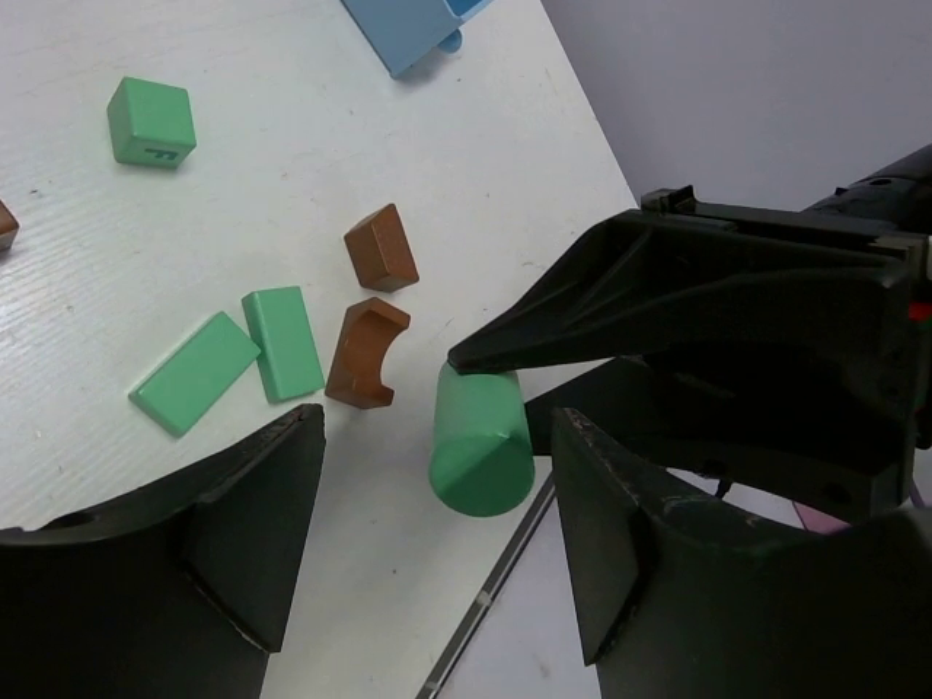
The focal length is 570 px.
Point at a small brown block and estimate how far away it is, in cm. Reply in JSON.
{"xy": [376, 243], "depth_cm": 34.7}
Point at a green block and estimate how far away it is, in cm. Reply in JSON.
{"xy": [182, 389], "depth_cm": 27.0}
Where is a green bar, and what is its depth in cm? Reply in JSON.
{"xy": [277, 313], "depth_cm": 31.0}
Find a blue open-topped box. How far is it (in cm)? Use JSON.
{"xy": [402, 29], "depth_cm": 38.8}
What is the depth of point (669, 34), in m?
0.583
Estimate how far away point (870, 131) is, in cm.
54.9
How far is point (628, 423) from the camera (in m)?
0.191
